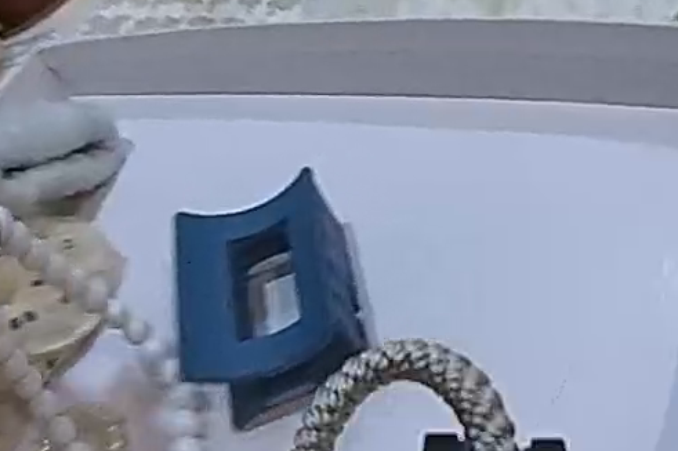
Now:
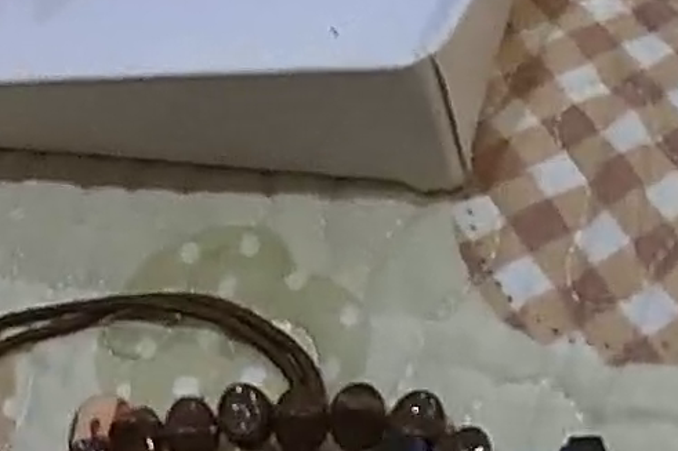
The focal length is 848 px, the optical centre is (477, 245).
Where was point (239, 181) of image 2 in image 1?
out of view
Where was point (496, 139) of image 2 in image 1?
out of view
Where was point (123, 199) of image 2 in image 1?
out of view
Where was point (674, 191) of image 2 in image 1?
out of view
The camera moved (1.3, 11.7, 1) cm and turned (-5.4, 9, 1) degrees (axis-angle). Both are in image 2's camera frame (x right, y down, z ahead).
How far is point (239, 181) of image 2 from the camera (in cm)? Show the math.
In image 1: out of view, so can't triangulate
Depth: about 16.9 cm
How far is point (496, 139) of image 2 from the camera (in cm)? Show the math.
In image 1: out of view, so can't triangulate
Depth: about 16.4 cm
